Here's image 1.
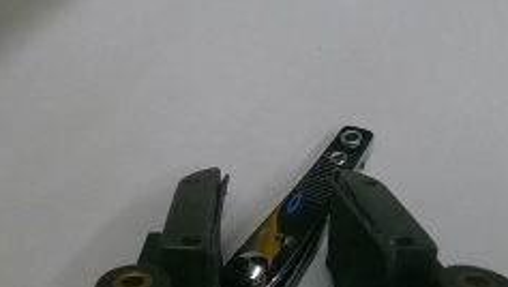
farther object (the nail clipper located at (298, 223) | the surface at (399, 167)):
surface at (399, 167)
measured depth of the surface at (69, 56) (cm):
13.7
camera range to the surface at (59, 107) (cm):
12.7
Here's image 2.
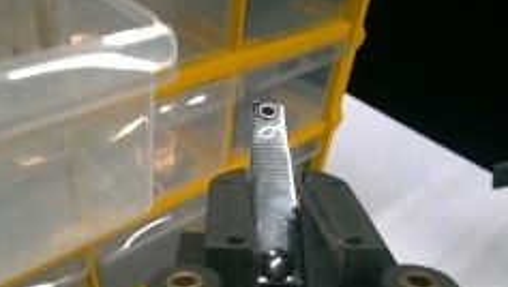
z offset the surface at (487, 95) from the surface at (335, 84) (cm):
60.3
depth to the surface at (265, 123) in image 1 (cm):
13.0
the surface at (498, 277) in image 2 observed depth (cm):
46.7
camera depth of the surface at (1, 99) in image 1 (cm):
12.7
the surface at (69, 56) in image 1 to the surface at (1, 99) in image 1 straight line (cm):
2.3
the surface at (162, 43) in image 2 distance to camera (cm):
13.7
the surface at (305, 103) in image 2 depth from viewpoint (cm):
41.0
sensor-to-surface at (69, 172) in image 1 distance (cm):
11.6
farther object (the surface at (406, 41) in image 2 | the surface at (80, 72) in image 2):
surface at (406, 41) in image 2
